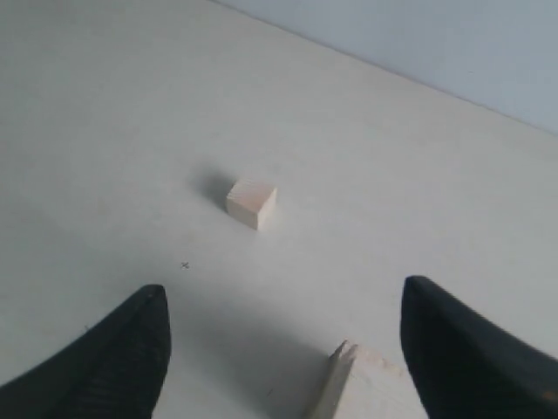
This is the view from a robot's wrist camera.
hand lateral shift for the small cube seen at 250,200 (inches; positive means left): 1.0
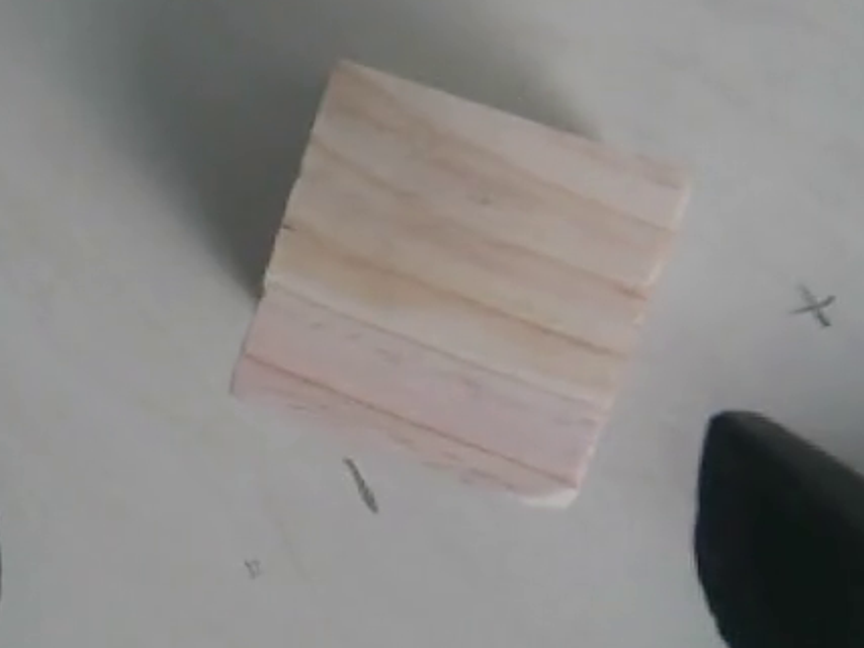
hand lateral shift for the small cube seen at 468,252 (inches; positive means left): -0.9
